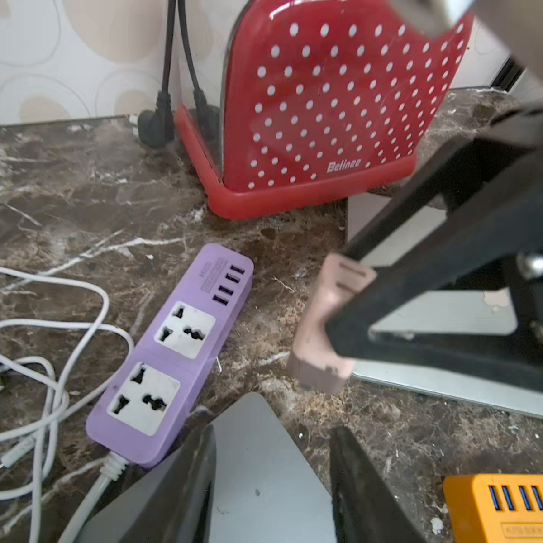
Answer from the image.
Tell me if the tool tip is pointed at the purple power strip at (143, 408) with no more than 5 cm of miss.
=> no
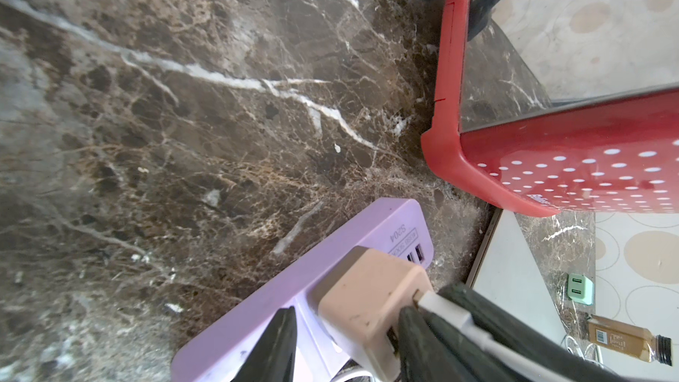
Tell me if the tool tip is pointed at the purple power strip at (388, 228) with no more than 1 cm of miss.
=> no
